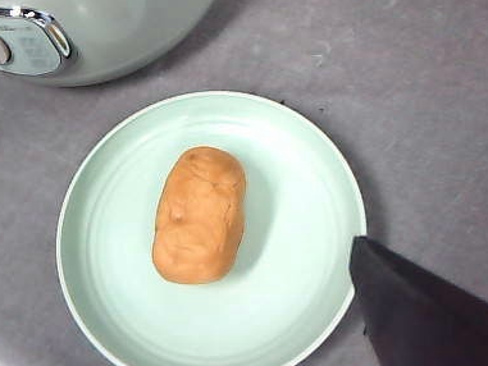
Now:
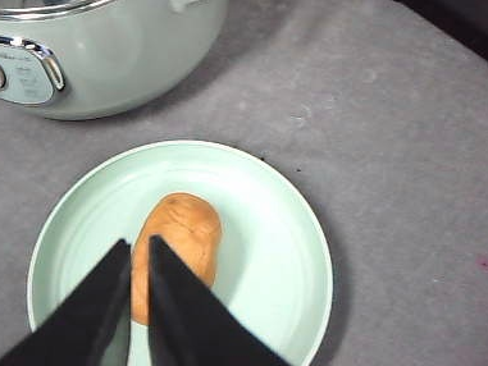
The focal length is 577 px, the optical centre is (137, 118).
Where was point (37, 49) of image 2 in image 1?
[38, 16]
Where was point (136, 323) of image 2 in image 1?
[167, 281]
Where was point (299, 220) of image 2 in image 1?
[325, 162]
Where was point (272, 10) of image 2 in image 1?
out of view
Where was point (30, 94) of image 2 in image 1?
[37, 64]
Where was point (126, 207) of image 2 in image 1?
[147, 168]
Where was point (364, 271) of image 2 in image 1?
[398, 207]
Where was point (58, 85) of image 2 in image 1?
[64, 51]
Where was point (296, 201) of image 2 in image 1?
[321, 142]
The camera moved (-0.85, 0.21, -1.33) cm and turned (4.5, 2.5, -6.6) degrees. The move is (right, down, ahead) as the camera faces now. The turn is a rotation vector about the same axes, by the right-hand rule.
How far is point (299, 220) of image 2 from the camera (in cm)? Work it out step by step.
Match in image 1: (325, 162)
Lens distortion: small
Without the rotation = (325, 162) rotated by (-4.5, -2.5, 6.6) degrees = (291, 227)
Shift in x = 291 − 299 = -8 px, too small to triangulate
Depth by eye ≈ 39.0 cm
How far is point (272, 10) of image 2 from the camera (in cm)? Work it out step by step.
Match in image 1: out of view, so can't triangulate
Depth by eye ≈ 53.6 cm
